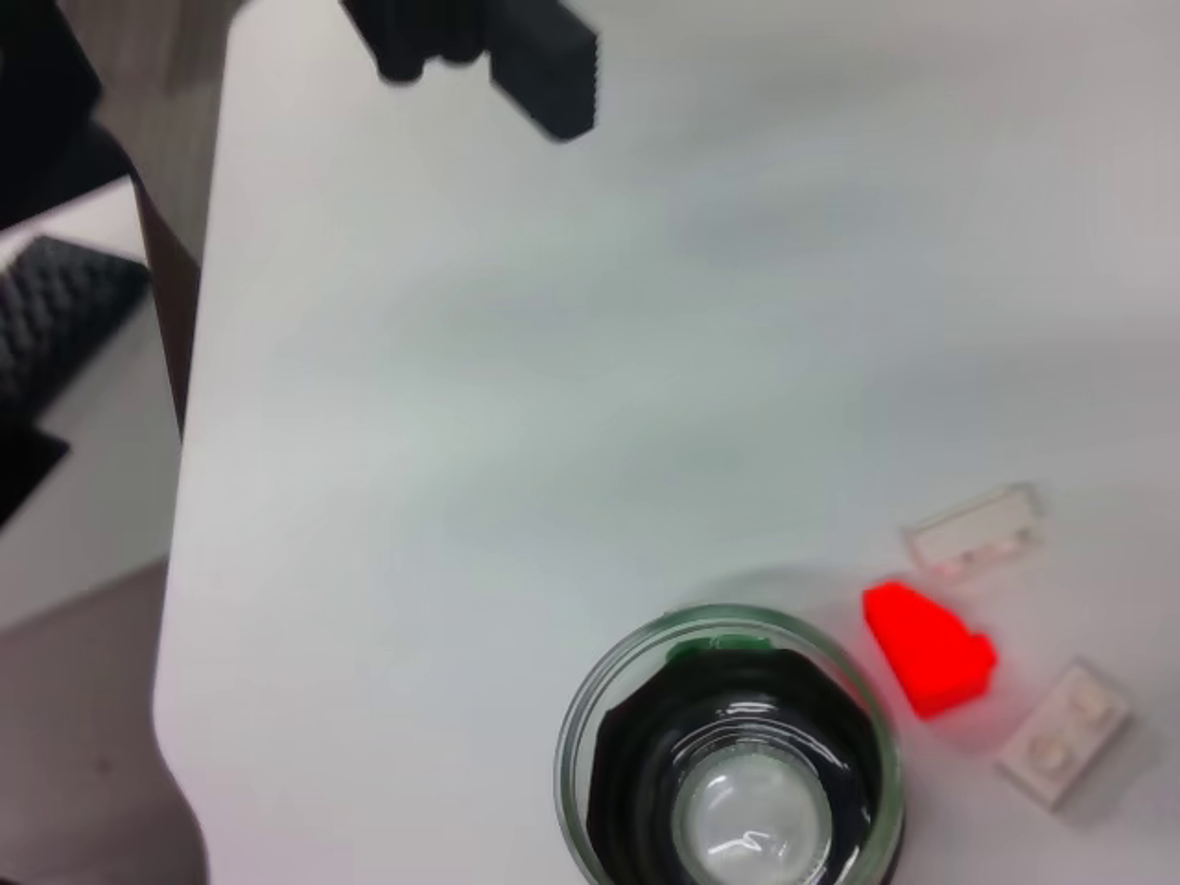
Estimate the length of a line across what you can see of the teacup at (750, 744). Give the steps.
Real size ≈ 7.6 cm
Endpoints: (559, 744), (896, 744)
Size in pixels = 896 - 559 = 337 px
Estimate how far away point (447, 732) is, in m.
0.32
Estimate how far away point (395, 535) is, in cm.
36.2
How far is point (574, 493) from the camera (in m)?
0.35
